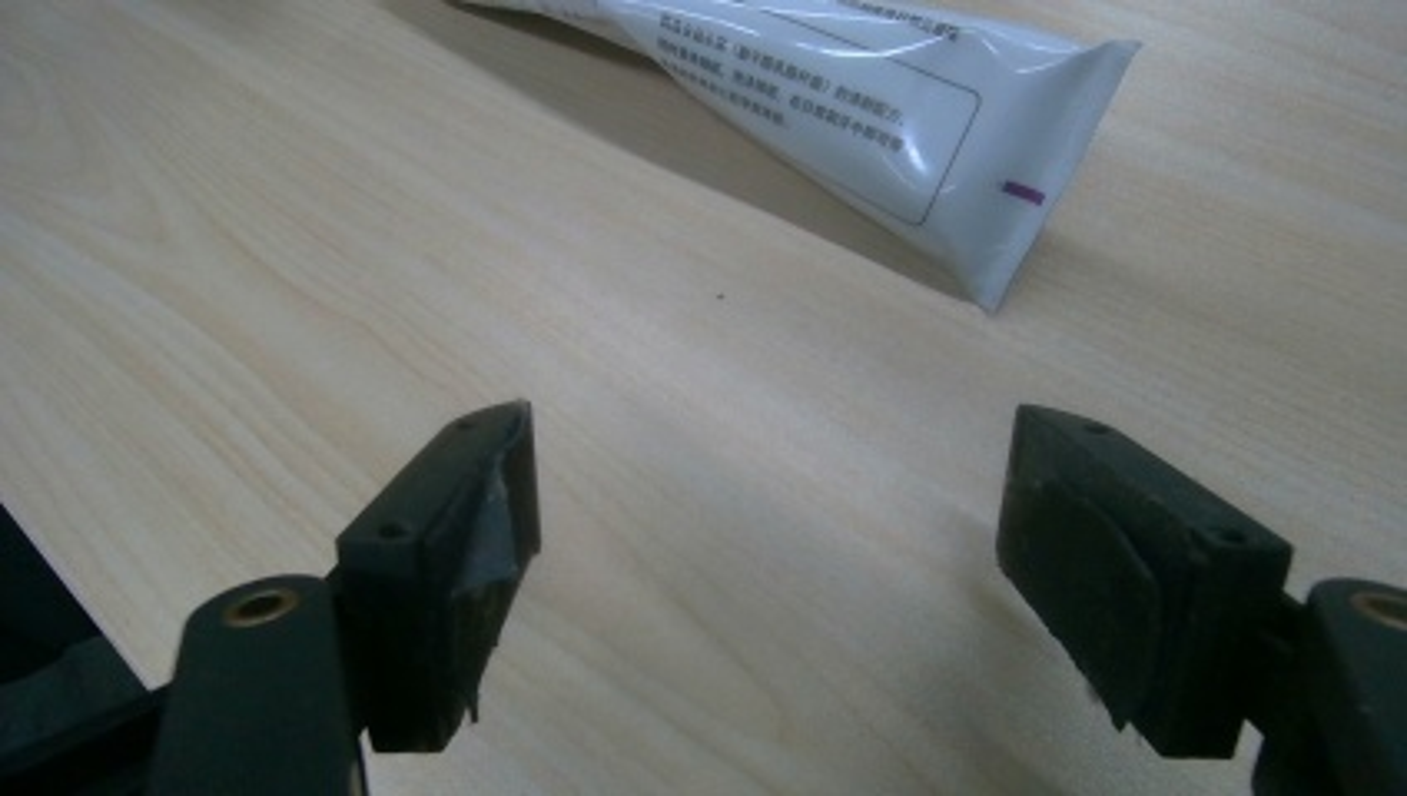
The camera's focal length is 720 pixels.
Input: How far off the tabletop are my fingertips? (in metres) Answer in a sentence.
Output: The drop is 0.022 metres.
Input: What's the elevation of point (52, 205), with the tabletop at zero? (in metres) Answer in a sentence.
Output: Its height is 0.000 metres.
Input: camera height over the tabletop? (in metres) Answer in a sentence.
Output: It's 0.127 metres up.
